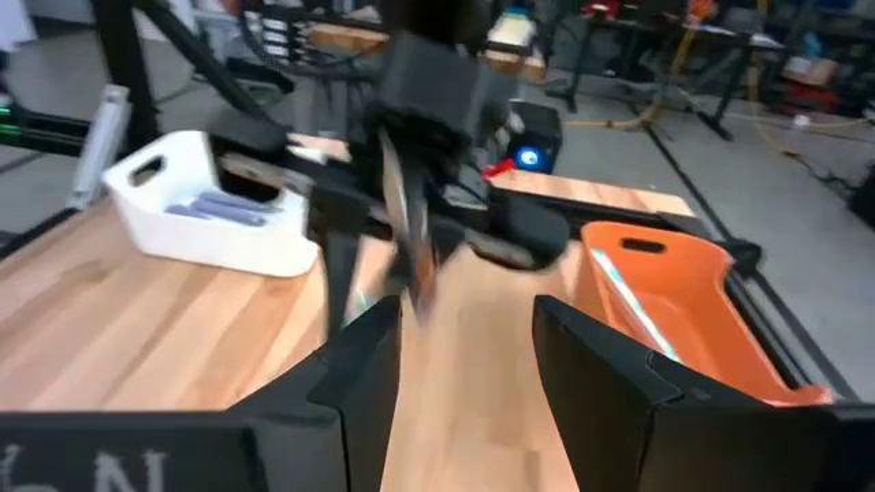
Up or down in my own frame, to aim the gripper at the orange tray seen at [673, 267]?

down

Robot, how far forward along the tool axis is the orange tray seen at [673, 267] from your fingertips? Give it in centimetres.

31.9 cm

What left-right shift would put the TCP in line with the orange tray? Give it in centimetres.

23.3 cm right

